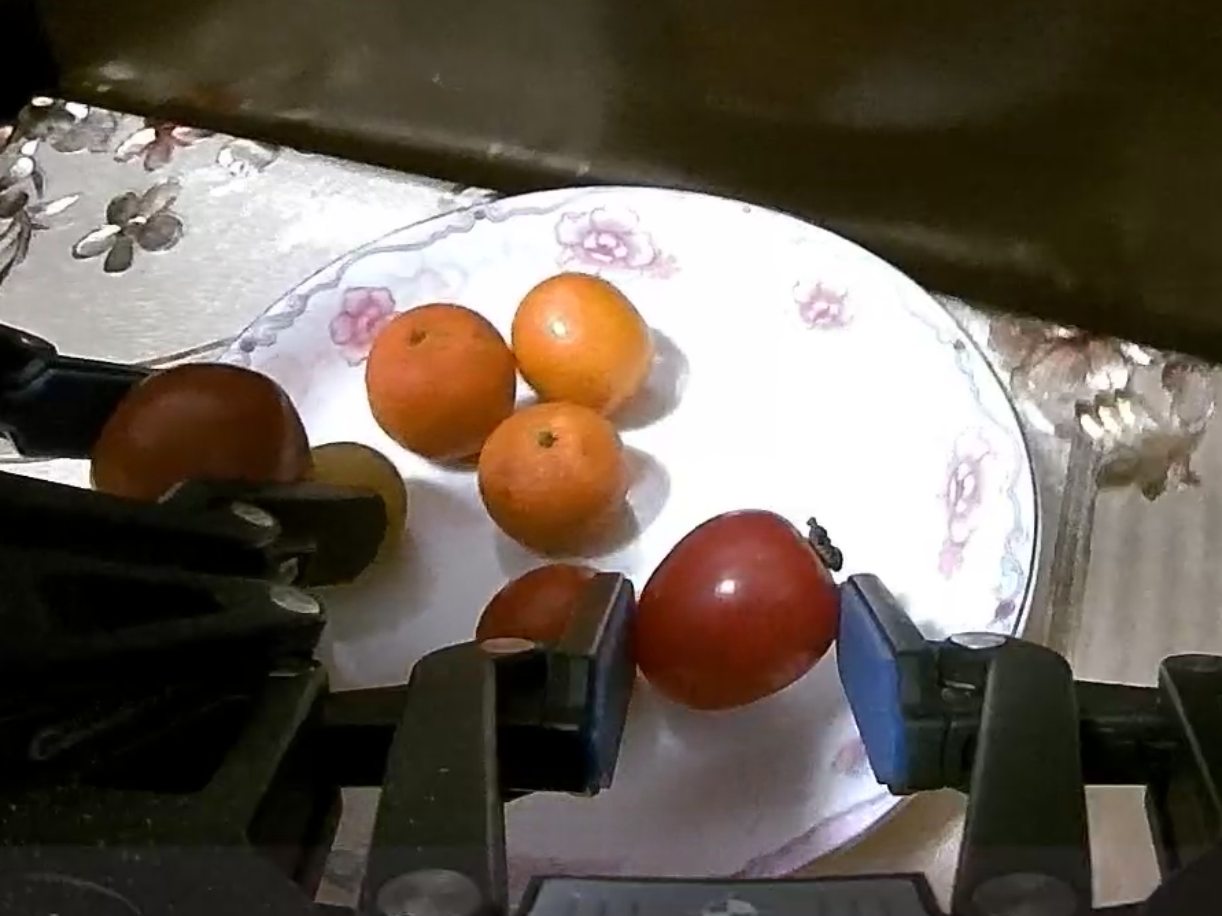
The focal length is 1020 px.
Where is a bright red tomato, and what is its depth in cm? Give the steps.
Position in the image: (739, 609)
Edge pixels: (650, 680), (813, 550)
Span in the image = sqrt((813 - 650)^2 + (680 - 550)^2) = 208 px
Actual span: about 2.9 cm
Distance = focal length * actual span / span in the image = 1020 * 2.9 / 208 = 14.2 cm
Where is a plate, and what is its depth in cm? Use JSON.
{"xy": [815, 386], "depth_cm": 23.2}
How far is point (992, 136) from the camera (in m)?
0.237
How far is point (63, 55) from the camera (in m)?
0.329
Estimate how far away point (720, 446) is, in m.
0.228
